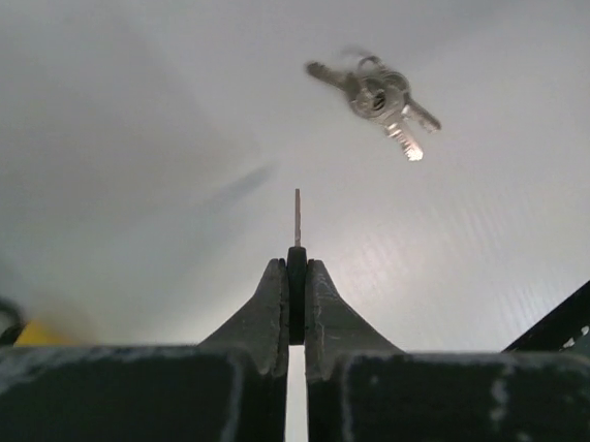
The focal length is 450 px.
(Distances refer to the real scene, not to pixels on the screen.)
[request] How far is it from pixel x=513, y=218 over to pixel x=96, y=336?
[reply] 8.1 inches
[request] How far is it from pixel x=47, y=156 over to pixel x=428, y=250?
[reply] 6.7 inches
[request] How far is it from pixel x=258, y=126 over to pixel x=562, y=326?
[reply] 8.1 inches
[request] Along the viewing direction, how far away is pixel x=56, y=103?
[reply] 6.5 inches
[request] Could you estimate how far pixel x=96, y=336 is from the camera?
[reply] 6.9 inches
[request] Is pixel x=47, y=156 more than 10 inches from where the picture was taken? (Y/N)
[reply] N
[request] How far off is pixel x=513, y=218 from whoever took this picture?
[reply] 9.1 inches
